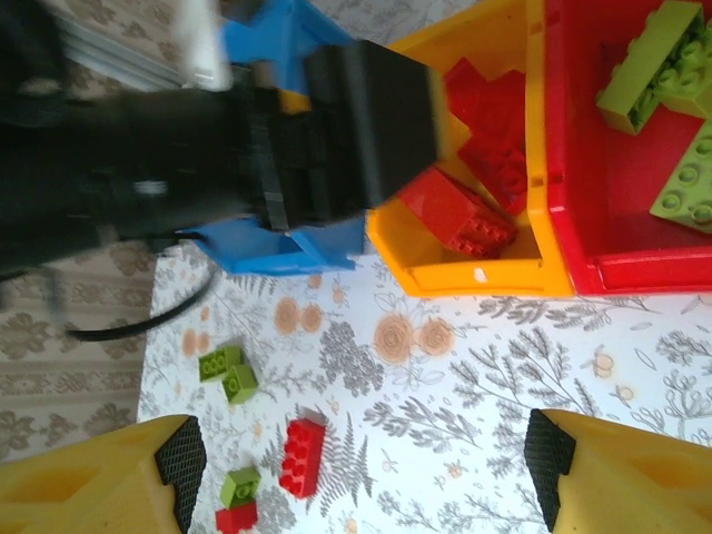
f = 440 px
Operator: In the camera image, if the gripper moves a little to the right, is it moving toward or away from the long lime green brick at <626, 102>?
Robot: Toward.
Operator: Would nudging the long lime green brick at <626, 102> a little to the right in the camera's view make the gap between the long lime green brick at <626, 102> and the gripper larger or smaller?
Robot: Larger.
